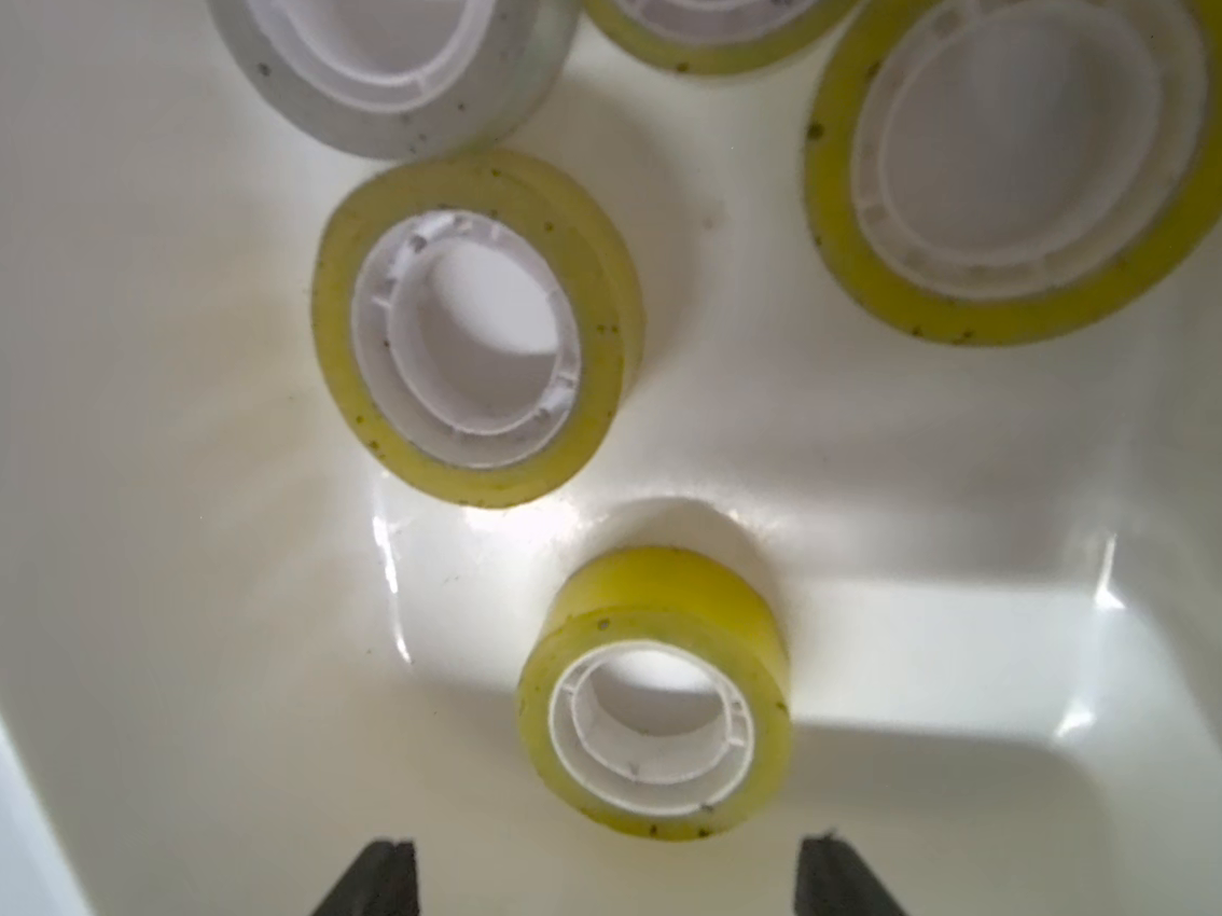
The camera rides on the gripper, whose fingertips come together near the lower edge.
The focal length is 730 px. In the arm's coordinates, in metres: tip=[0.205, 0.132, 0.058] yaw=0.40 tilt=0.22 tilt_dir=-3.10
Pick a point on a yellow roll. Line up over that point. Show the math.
Yellow roll: pixel (657, 611)
Going straight down, the gripper lands at: (652, 652)
Offset right in the image ≈ 0.002 m
Offset up in the image ≈ 0.018 m
Image right, in the arm's axes = (cos(yaw), sin(yaw)) = (cos(0.40), sin(0.40)) = (0.921, 0.389)
Image up, in the arm's axes = (-sin(yaw), cos(yaw)) = (-0.389, 0.921)
Move = offset right * image right + offset up * image up = 0.002 * (0.921, 0.389) + 0.018 * (-0.389, 0.921) = (-0.005, 0.017) m
Target = tip + move = (0.205, 0.132) + (-0.005, 0.017) = (0.200, 0.149) m
Distance to move = sqrt((-0.005)^2 + 0.017^2) = 0.018 m
Lined up before the move (within 0.02 m)? 0.018 < 0.02, so yes
